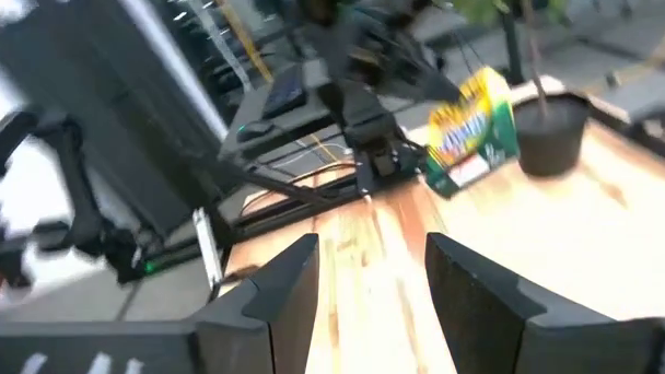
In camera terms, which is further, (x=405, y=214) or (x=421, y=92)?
(x=405, y=214)

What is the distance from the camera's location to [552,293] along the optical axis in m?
0.066

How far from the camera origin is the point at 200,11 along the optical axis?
3.196 m

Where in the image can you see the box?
[474, 129]

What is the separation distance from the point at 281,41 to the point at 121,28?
1320 mm

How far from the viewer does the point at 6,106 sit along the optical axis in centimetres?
243.8

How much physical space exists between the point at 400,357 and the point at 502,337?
15.14 inches

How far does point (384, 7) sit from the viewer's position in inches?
12.75

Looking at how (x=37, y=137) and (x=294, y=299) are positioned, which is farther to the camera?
(x=37, y=137)

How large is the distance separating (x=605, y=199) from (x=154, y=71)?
3336mm

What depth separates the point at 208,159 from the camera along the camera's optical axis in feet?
2.108

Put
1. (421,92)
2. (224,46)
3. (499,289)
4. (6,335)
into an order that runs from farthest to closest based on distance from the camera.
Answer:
1. (224,46)
2. (421,92)
3. (499,289)
4. (6,335)

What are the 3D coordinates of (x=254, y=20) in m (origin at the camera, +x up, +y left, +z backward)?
(1.538, 0.720, -3.256)

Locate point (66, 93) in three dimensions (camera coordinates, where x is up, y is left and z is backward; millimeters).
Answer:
(678, 1931, -2589)

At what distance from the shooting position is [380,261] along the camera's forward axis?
0.537m

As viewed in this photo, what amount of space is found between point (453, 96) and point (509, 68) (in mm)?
2724

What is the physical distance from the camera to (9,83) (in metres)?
2.454

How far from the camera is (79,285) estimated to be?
2.789m
